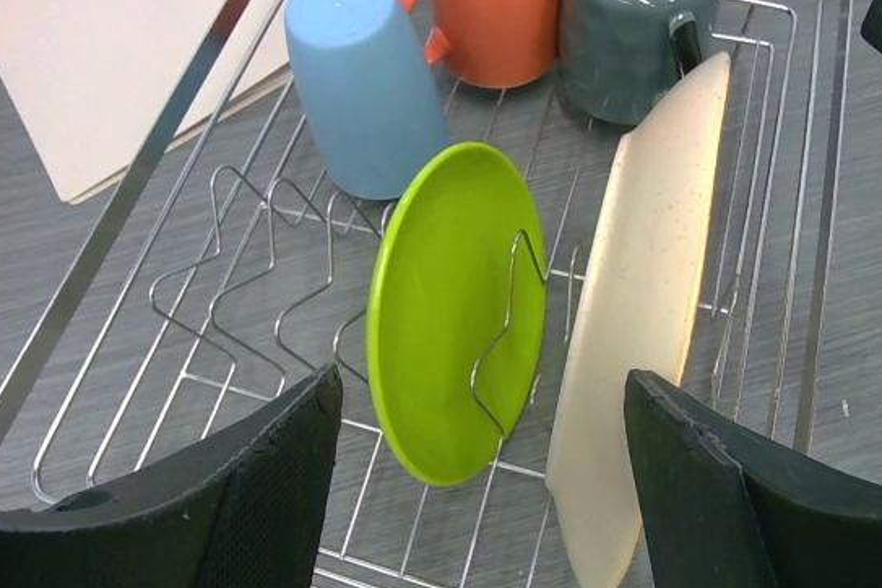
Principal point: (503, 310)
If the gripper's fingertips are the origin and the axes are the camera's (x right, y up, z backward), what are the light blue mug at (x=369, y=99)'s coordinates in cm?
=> (-6.1, 11.9, -15.6)
